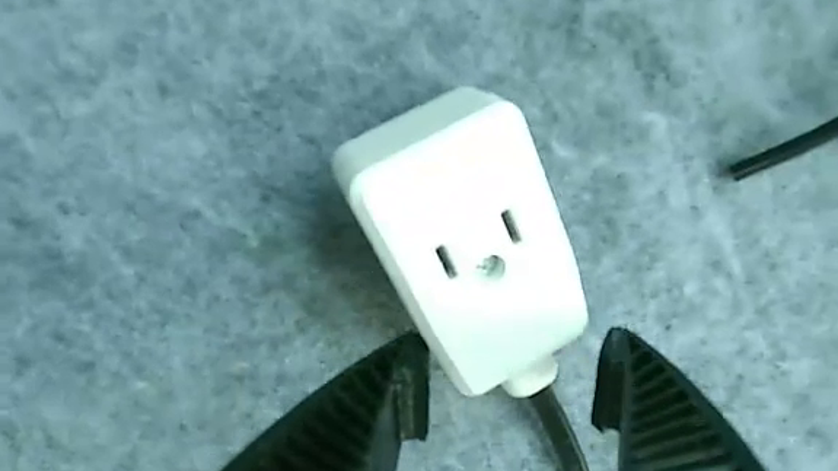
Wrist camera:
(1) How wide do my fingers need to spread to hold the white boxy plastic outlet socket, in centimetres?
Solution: 2.9 centimetres
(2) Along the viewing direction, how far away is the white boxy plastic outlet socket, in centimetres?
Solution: 10.5 centimetres
